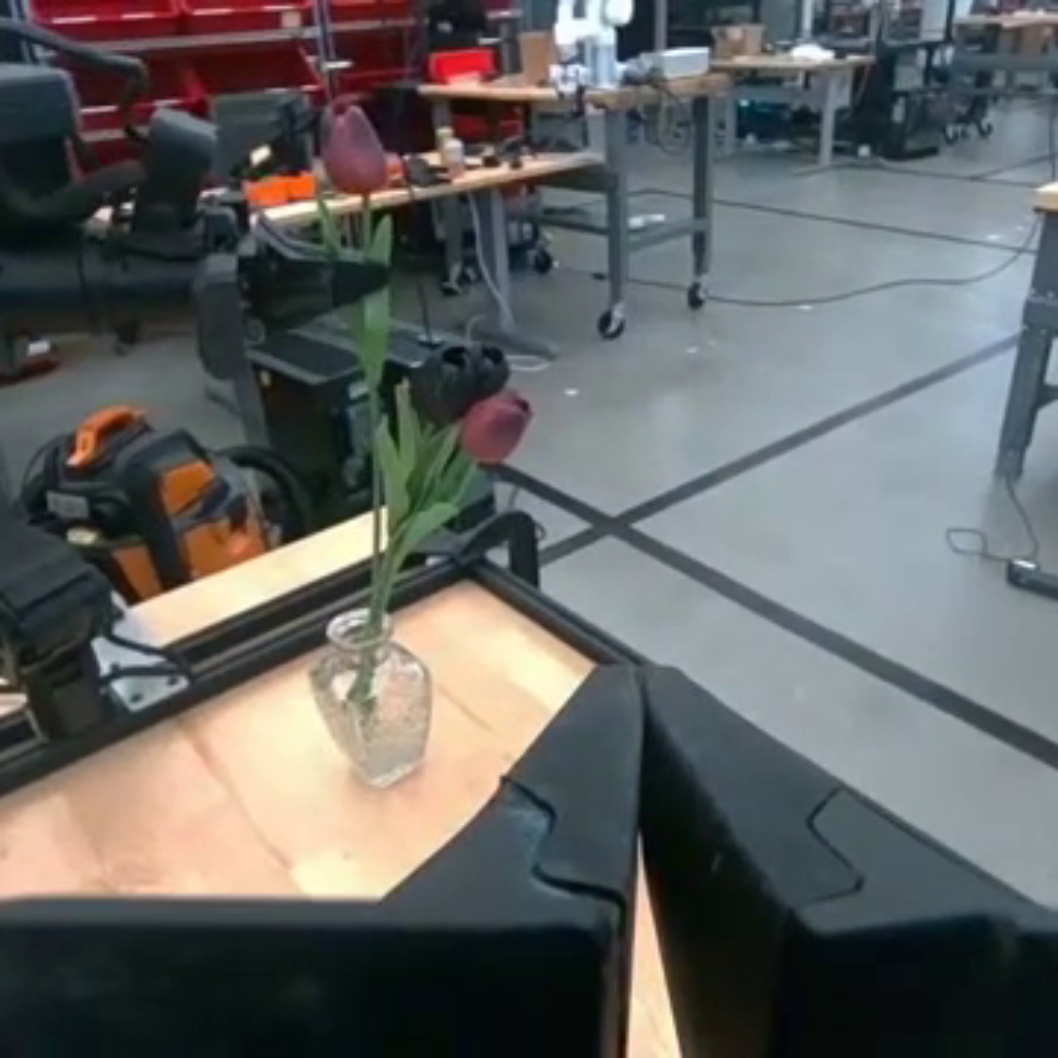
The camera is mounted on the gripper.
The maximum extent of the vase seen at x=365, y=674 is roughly 12.1 cm.
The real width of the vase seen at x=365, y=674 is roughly 7.9 cm.
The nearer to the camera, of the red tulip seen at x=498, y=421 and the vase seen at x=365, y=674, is the red tulip.
